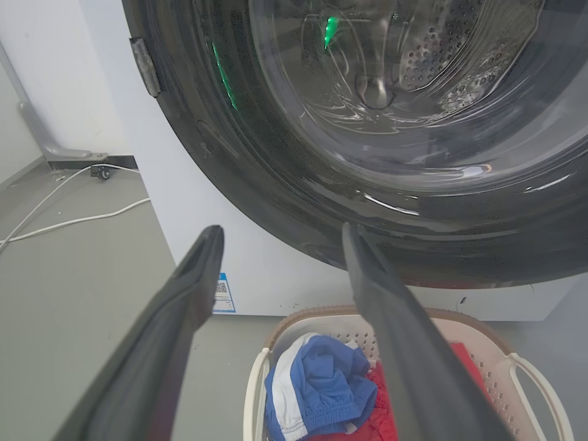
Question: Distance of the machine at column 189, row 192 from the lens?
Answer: It's 37.1 cm away.

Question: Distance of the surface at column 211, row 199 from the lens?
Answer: It's 37.6 cm away.

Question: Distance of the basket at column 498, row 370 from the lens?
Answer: It's 35.2 cm away.

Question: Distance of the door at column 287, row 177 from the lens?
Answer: It's 32.0 cm away.

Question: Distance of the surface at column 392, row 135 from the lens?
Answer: It's 33.7 cm away.

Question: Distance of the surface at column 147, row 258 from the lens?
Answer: It's 71.1 cm away.

